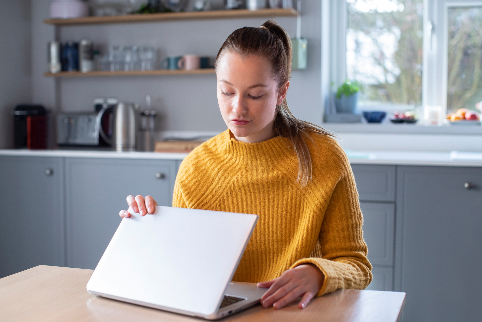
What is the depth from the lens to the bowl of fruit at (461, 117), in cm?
267.8
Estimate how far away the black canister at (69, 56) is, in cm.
307.4
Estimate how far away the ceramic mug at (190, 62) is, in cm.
284.0
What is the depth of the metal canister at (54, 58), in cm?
307.2
